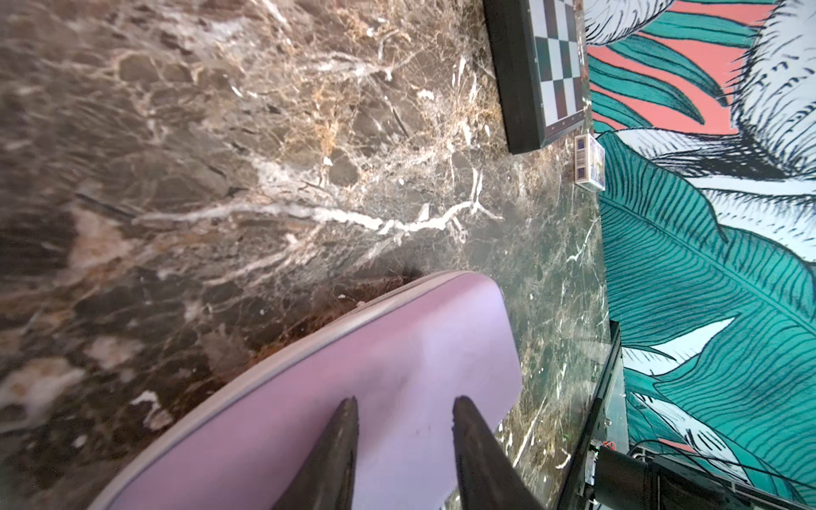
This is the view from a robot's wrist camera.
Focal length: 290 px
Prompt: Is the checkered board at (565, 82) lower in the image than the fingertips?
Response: No.

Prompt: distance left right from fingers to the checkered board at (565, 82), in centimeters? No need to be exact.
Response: 16 centimeters to the right.

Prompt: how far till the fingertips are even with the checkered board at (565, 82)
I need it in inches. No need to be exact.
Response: About 10 inches.

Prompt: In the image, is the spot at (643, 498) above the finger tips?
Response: No.

